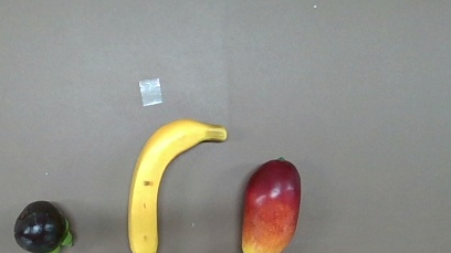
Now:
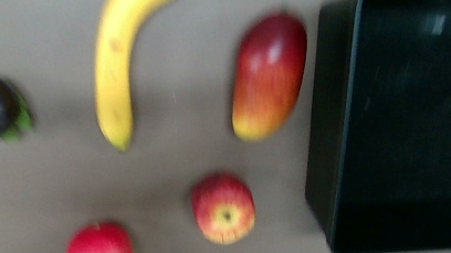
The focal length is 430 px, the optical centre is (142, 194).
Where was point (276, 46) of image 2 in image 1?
[277, 186]
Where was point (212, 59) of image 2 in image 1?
[225, 193]
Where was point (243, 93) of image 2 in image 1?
[251, 222]
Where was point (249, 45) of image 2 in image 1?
[254, 184]
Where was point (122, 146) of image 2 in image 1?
out of view
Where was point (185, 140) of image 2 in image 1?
out of view
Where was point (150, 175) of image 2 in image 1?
out of view
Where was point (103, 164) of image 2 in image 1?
out of view
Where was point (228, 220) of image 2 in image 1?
out of view
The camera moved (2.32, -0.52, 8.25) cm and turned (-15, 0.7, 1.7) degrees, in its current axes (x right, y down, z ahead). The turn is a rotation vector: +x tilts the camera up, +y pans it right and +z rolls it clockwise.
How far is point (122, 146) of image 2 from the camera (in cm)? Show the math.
In image 1: out of view, so can't triangulate
Estimated depth ≈ 44.2 cm
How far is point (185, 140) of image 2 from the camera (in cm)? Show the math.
In image 1: out of view, so can't triangulate
Estimated depth ≈ 46.6 cm
